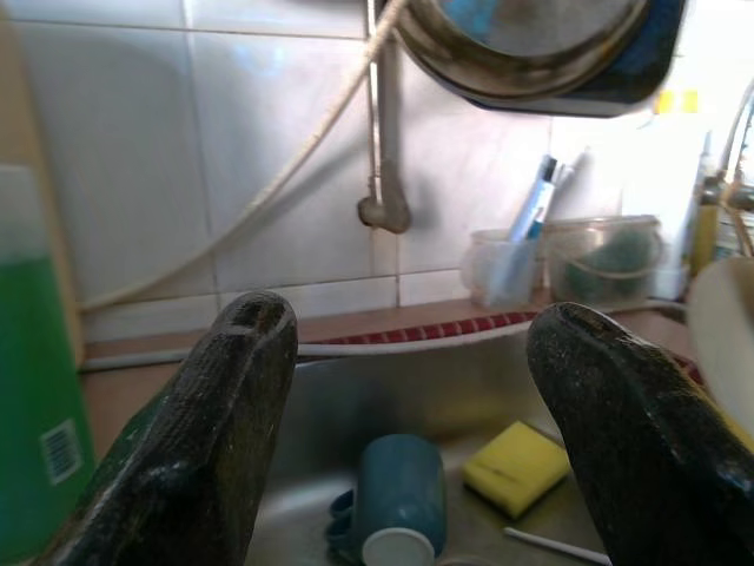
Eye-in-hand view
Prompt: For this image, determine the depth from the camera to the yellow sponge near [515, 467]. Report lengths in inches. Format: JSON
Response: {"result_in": 17.7}

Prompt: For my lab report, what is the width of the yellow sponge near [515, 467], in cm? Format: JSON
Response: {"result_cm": 6.8}

